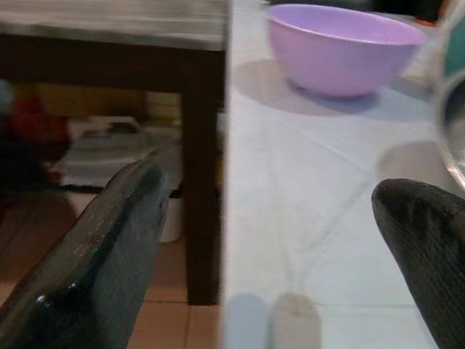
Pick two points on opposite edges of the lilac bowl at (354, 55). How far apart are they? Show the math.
True span ≈ 11.5 cm
Opposite edges: (270, 42), (406, 63)
Span in pixels = sqrt((406 - 270)^2 + (63 - 42)^2) = 138 px
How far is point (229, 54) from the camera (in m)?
0.385
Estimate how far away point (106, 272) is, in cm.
6.1
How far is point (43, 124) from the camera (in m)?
1.017
